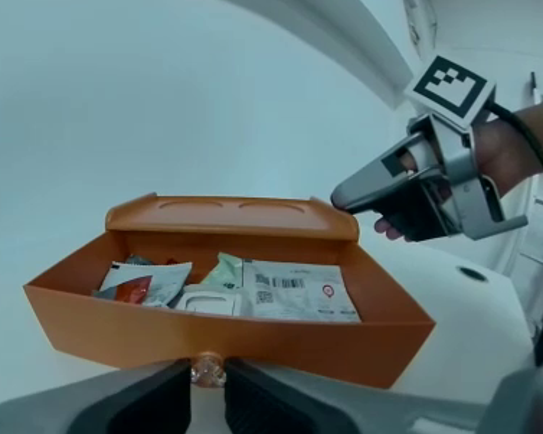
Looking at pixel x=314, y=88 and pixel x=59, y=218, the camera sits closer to pixel x=59, y=218.
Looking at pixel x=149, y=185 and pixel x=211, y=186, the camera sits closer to pixel x=149, y=185.
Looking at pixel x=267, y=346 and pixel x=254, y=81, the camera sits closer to pixel x=267, y=346.
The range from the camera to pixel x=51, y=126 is 23.6 centimetres.
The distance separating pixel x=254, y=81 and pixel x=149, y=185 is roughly 36.1 centimetres.
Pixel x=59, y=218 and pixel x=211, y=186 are 32.4 centimetres apart.
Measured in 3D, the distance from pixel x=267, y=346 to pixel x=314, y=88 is 76.2 centimetres.
